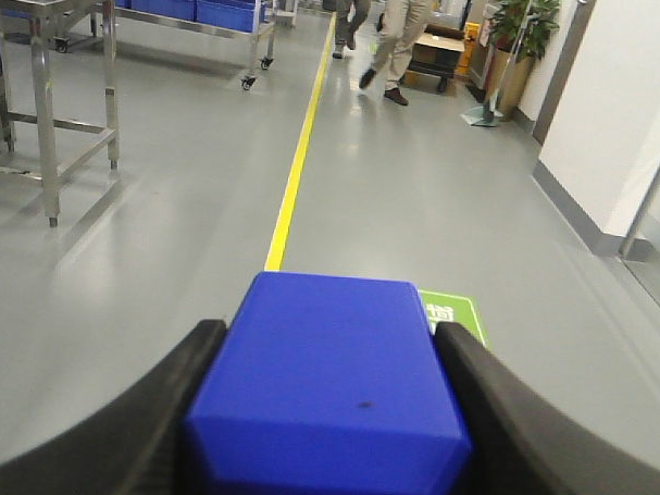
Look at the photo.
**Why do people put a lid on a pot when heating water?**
A lid keeps the heat in, so the water boils sooner.

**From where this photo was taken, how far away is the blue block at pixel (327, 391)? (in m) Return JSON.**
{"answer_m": 0.09}

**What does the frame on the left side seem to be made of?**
It seems to be made of shiny metal, probably steel.

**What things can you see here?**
Blue block, black gripper fingers, metal racks, bins, people's legs, potted plant

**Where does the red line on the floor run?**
The long floor line is yellow, not red; it runs away from the camera.

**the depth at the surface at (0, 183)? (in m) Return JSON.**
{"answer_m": 2.17}

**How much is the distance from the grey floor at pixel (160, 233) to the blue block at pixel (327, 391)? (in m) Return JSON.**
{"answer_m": 2.07}

